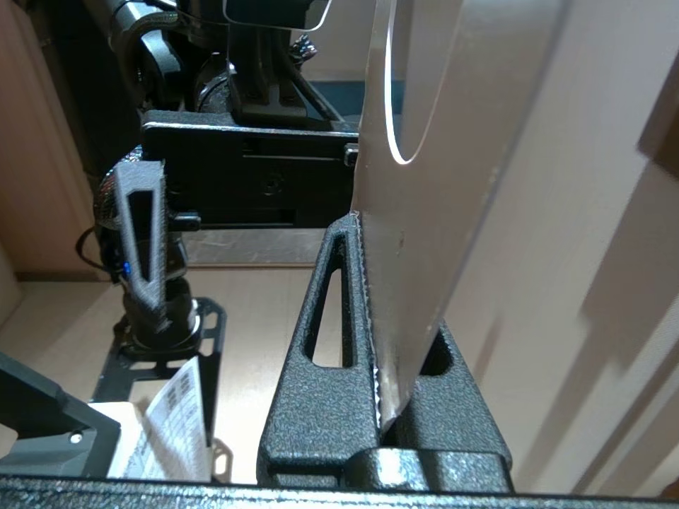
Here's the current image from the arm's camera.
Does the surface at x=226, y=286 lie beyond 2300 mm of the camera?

Nope

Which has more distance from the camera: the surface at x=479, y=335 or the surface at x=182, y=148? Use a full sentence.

For the surface at x=182, y=148 versus the surface at x=479, y=335, the deeper object is the surface at x=479, y=335.

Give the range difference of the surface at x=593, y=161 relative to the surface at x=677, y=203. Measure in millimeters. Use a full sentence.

Relative to the surface at x=677, y=203, the surface at x=593, y=161 is further back by 90 mm.

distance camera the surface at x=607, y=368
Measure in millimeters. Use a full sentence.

The image puts the surface at x=607, y=368 at a depth of 395 mm.

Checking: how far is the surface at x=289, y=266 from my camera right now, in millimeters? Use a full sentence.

The range from the camera to the surface at x=289, y=266 is 1604 mm.

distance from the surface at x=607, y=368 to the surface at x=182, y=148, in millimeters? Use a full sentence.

The real-world distance between the surface at x=607, y=368 and the surface at x=182, y=148 is approximately 383 mm.

